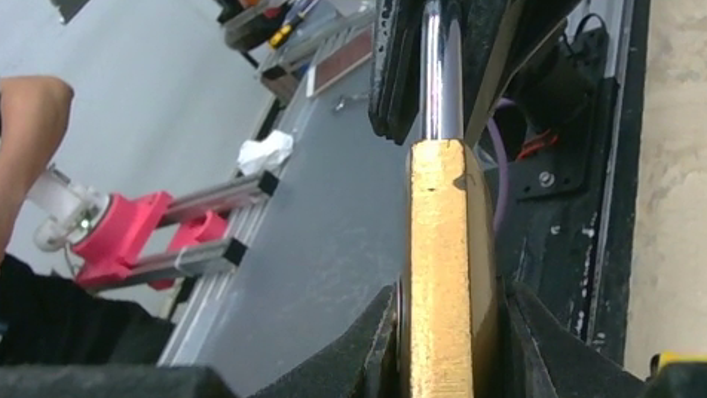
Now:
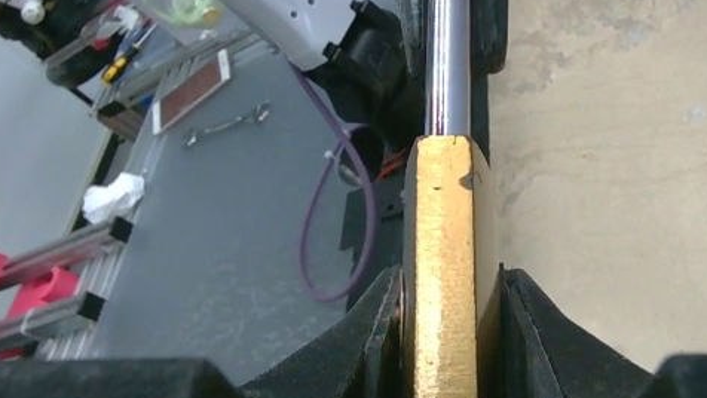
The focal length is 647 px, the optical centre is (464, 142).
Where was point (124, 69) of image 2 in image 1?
[288, 35]
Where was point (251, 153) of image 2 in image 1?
hidden
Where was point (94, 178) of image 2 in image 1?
[257, 135]
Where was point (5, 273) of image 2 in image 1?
[168, 212]
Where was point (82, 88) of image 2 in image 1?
[252, 52]
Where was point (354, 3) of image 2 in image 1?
out of view
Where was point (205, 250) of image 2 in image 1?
[341, 211]
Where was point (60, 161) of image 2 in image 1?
[229, 120]
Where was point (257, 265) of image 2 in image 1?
[388, 232]
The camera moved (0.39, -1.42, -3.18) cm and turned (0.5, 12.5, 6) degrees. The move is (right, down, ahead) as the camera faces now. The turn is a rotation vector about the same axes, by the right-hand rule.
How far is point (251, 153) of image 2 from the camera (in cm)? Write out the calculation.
In image 1: hidden, so can't triangulate
Depth by eye: about 79.7 cm
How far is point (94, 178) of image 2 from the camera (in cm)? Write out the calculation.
In image 1: (257, 135)
Lens distortion: small
With the camera's turn undone = (257, 135) rotated by (-0.5, -12.5, -6) degrees = (88, 172)
Shift in x = 88 - 94 = -6 px, too small to triangulate
Depth by eye: about 273.6 cm
